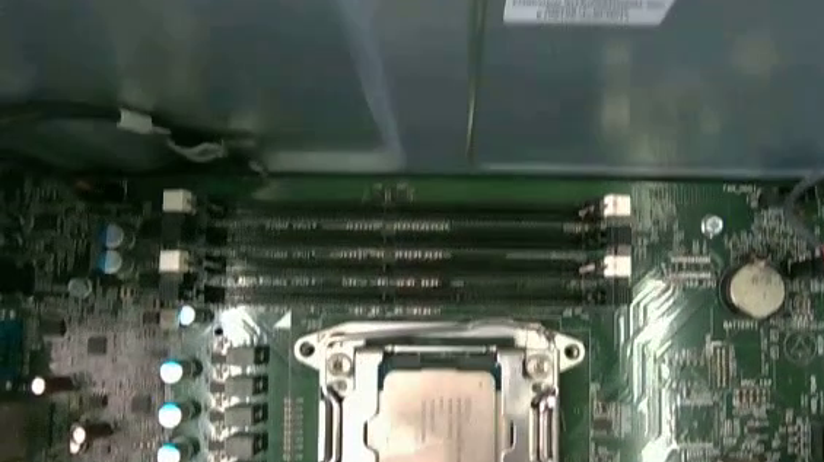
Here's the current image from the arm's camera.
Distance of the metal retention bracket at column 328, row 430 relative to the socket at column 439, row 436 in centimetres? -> About 3.9 cm.
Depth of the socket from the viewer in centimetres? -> About 19.7 cm.
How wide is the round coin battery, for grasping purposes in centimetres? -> About 2.3 cm.
